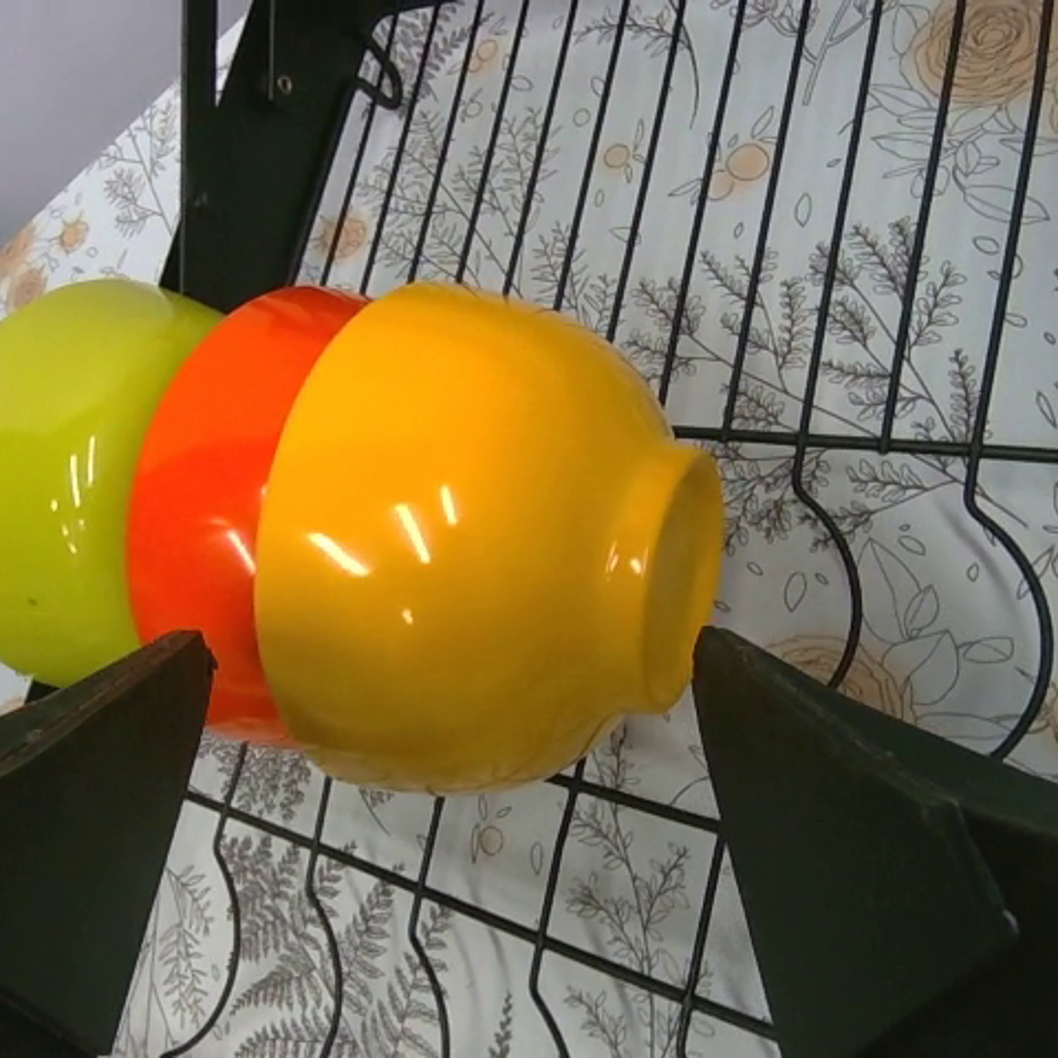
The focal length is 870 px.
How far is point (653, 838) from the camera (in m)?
0.218
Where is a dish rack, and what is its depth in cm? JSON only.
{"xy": [459, 197], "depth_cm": 29.7}
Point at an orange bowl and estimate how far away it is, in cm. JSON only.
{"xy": [214, 435], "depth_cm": 16.3}
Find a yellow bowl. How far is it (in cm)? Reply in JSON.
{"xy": [488, 549], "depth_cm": 14.0}
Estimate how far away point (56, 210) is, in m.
0.428
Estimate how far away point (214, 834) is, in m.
0.287
